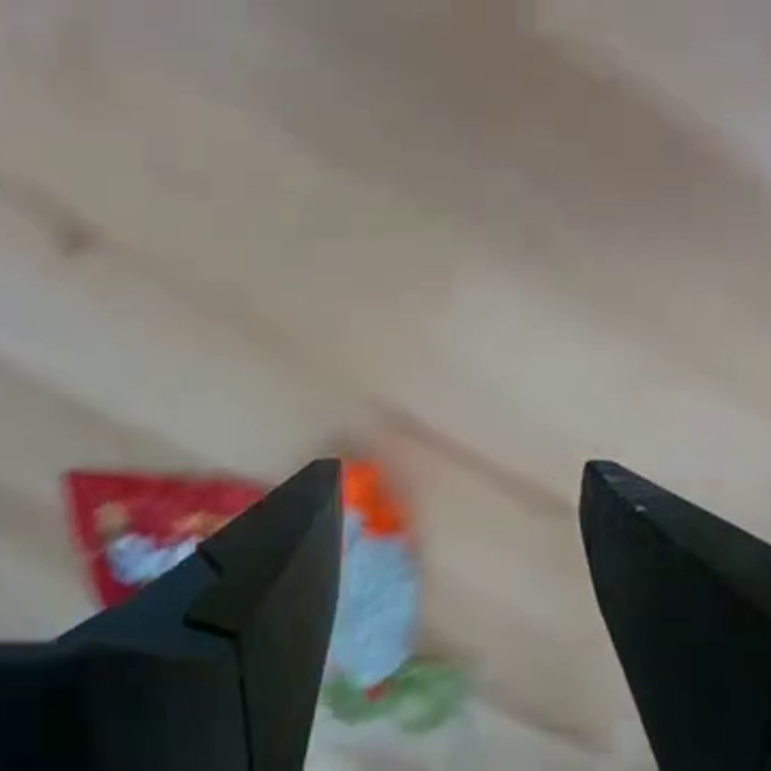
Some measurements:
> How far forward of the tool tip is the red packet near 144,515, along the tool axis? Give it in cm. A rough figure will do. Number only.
8
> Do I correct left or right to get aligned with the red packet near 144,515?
left
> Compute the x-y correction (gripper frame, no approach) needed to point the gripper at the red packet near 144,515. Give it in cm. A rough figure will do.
left: 9, down: 5
